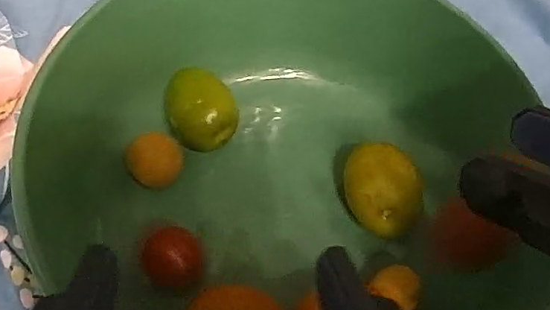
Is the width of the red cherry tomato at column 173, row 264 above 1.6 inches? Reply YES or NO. NO
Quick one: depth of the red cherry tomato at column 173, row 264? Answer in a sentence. The red cherry tomato at column 173, row 264 sits about 6.8 inches away.
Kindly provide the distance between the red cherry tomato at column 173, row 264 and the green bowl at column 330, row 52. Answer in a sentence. I get 5.5 inches.
